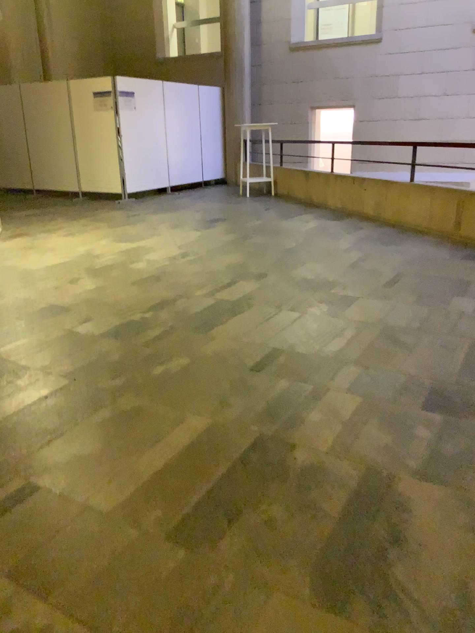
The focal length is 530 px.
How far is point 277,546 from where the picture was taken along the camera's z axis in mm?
1422

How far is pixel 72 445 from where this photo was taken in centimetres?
190

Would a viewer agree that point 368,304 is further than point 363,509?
Yes

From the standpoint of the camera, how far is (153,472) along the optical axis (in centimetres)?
175

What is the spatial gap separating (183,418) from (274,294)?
5.41ft

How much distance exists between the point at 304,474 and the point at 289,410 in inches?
16.4

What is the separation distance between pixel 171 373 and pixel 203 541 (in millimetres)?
1080

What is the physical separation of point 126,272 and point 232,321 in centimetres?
140

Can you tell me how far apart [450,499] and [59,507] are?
1.18m

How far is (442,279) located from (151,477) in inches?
115

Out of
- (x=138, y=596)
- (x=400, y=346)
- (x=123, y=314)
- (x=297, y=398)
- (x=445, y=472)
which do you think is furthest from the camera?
(x=123, y=314)

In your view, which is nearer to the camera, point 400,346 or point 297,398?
point 297,398

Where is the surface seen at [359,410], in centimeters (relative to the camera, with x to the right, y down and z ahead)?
(49, 40, 210)

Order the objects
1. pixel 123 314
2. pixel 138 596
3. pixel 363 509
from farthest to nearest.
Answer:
1. pixel 123 314
2. pixel 363 509
3. pixel 138 596

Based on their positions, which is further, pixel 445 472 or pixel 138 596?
pixel 445 472

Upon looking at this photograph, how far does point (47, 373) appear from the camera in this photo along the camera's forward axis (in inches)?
96.6

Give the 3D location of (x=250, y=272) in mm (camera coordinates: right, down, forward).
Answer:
(105, -295, 4121)

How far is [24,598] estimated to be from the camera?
127 centimetres

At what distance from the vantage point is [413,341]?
276 centimetres

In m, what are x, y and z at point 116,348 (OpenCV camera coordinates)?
(-0.62, 0.20, 2.71)

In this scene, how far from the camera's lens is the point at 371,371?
244 centimetres

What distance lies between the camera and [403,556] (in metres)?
1.38

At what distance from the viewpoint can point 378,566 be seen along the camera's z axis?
4.43ft
